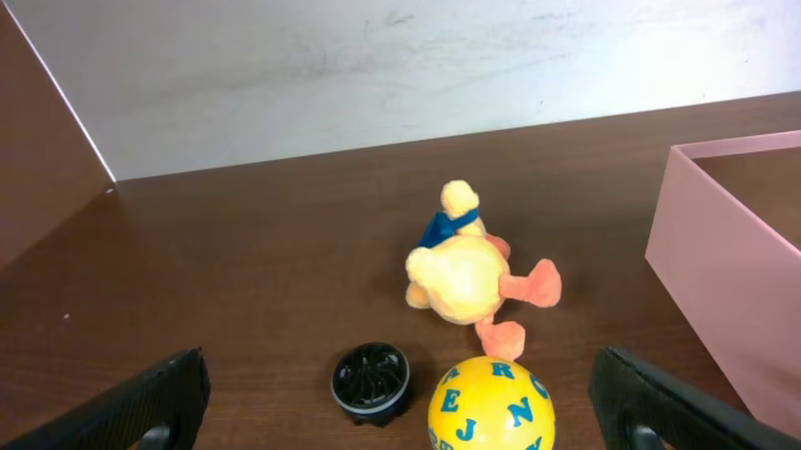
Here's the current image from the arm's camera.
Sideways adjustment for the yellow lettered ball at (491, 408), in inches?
right: 1.8
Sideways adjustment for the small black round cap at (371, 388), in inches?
left: 0.8
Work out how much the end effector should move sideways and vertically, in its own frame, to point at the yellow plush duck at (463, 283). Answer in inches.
right: 1.7 and down: 3.5
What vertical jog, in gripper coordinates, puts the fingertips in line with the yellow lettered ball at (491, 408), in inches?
down: 4.0
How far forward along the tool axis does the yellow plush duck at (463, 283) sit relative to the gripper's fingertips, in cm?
16.8
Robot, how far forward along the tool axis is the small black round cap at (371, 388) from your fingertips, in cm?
11.5
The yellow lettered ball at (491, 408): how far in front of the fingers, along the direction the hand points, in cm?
7.3
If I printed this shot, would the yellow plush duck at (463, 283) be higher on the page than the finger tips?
yes
